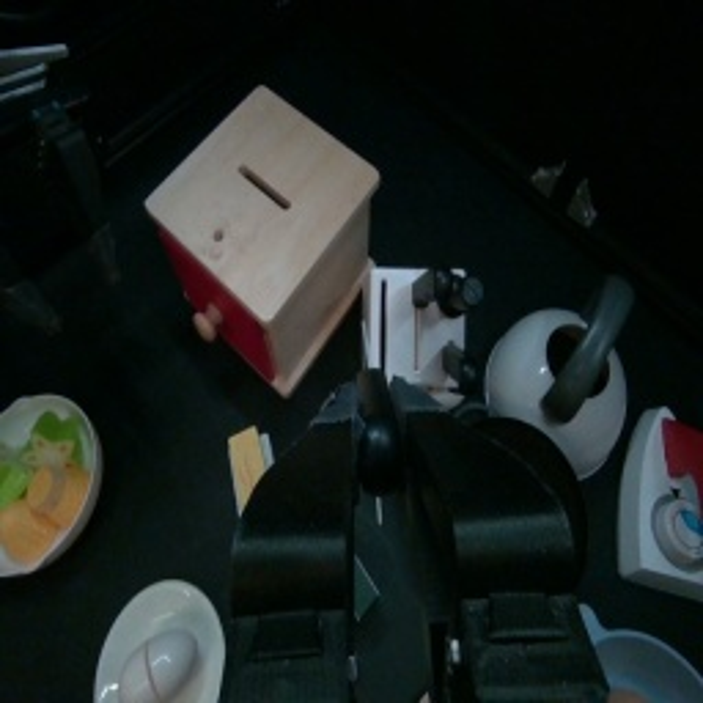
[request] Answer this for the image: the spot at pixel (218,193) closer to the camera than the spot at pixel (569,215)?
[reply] yes
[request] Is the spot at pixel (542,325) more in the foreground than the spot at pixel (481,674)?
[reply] no
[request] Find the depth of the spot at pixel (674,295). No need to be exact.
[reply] Its depth is about 0.49m.
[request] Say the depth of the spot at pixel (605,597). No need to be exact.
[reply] Its depth is about 0.38m.
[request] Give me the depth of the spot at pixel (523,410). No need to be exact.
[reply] Depth: 0.39m.
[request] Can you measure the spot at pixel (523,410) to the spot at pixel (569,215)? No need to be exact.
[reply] Just about 0.26m.
